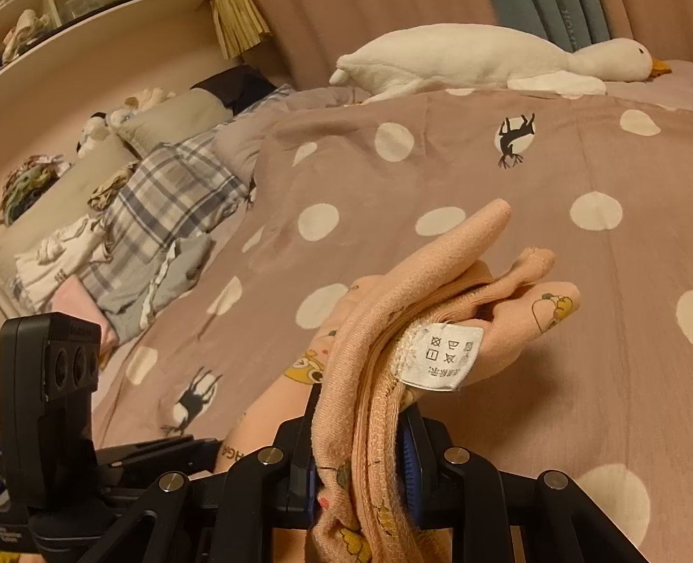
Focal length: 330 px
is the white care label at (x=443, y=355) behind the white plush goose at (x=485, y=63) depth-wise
No

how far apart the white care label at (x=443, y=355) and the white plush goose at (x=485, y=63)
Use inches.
Straight line: 24.5 inches.

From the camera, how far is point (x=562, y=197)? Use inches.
Depth: 13.0 inches.

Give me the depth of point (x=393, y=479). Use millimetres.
The camera is 79 millimetres from point (x=393, y=479).

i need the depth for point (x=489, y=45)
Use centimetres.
The camera is 47.2 centimetres from point (x=489, y=45).

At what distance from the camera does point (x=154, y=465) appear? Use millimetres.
It's about 141 millimetres away.

